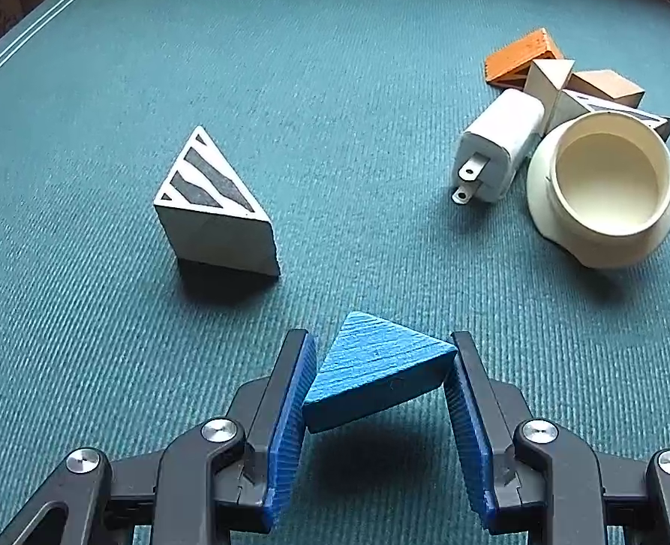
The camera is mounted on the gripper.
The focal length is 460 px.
Tell me: the white plug adapter at (500, 143) or the blue wooden wedge at (376, 371), which is nearer the camera?
the blue wooden wedge
What's the depth to the white striped wedge at (214, 206)?
5.3 inches
The cream cup at (608, 188) — depth?
5.9 inches
If you stretched a string from the white plug adapter at (500, 143) straight to the cream cup at (608, 188), how long would it be?
1.8 inches
